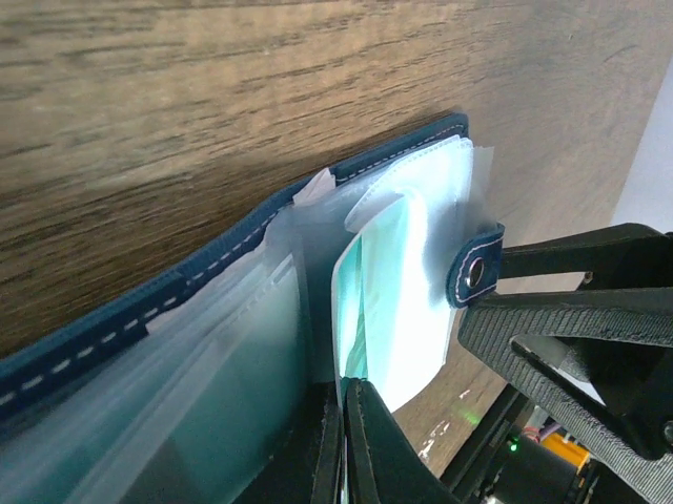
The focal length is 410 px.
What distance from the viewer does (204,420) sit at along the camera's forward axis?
0.076m

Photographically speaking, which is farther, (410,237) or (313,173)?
(410,237)

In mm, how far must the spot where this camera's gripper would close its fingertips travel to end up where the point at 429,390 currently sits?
116

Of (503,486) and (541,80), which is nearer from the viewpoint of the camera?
(541,80)

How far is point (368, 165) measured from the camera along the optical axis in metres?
0.098

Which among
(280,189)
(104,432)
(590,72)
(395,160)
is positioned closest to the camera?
(104,432)

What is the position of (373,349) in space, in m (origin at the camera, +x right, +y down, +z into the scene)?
(0.009, 0.025, 0.111)

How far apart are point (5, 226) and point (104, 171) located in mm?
14

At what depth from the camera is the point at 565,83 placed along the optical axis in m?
0.188

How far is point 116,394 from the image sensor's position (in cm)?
6.3

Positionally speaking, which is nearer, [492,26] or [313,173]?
[313,173]

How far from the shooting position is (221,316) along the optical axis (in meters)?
0.076

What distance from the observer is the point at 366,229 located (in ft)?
0.304

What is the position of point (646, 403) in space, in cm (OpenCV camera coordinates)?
(9.1, 4.4, 12.1)

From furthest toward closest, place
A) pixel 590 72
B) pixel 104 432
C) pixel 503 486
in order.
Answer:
pixel 503 486 → pixel 590 72 → pixel 104 432

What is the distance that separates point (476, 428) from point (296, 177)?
33.2 centimetres

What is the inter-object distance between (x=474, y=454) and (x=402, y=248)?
306mm

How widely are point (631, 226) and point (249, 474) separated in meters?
0.164

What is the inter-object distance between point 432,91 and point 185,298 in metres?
0.084

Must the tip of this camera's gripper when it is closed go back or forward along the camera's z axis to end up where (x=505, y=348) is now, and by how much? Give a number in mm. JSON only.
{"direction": "forward", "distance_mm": 28}

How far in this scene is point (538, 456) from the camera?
13.90 inches

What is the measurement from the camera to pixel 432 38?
10.3cm

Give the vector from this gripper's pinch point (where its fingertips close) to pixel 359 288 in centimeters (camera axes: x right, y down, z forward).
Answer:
(0.4, -2.7, 0.0)

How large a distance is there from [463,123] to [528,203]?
0.341 feet

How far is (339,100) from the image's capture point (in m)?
0.086

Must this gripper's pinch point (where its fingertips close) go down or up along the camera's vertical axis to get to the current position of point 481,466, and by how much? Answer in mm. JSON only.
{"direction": "down", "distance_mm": 142}

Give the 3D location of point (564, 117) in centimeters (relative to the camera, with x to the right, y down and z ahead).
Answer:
(11.2, -7.0, 20.4)
